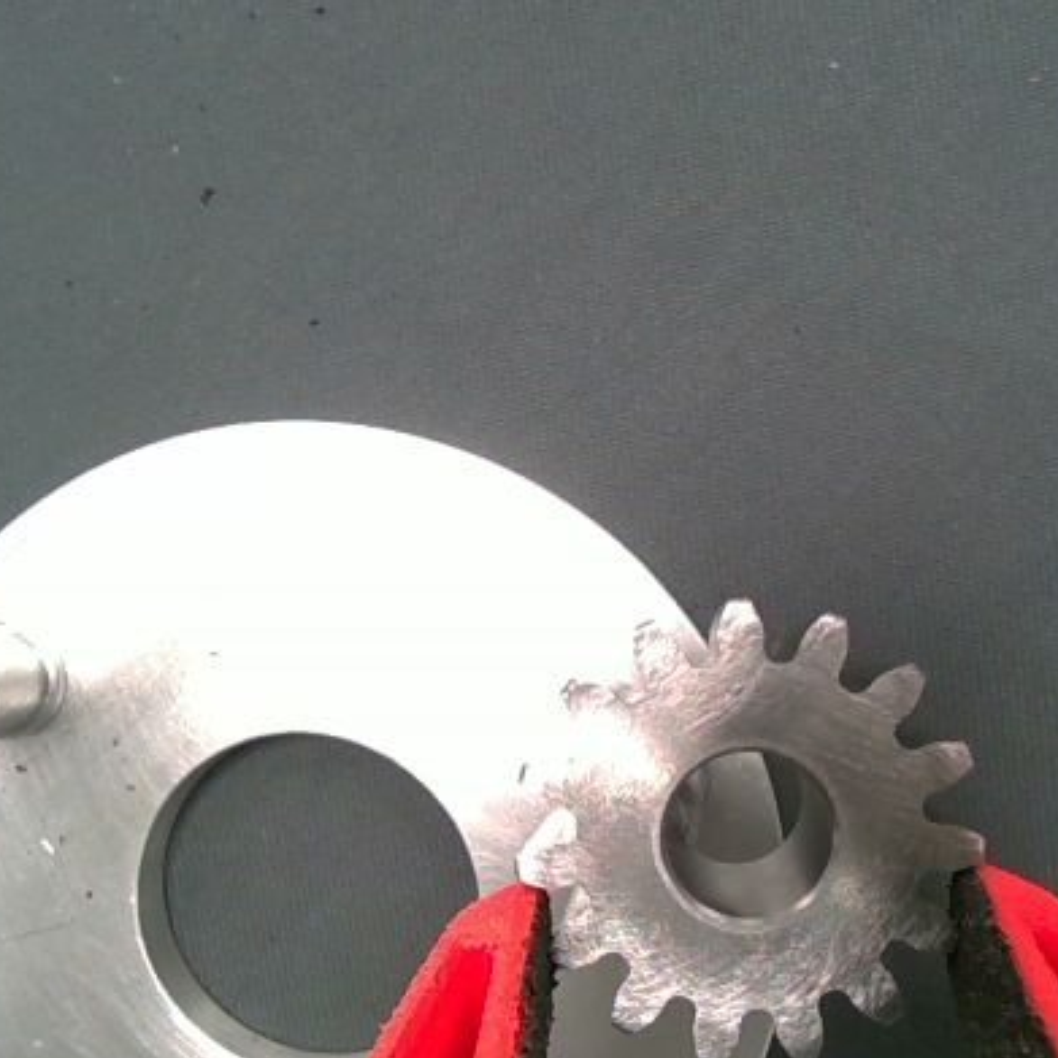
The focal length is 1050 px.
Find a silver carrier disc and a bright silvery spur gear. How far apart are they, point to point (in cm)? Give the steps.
Silver carrier disc: pixel (242, 583), depth ≈ 14.4 cm
Bright silvery spur gear: pixel (737, 934), depth ≈ 9.2 cm
Offset across the image ≈ 7.4 cm
Depth offset = 14.4 − 9.2 = 5.2 cm
Straight-line distance = √(offset across the image² + depth offset²) = √(7.4² + 5.2²) = 9.0 cm
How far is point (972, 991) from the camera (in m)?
0.087
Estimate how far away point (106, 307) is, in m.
0.149
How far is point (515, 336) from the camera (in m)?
0.147
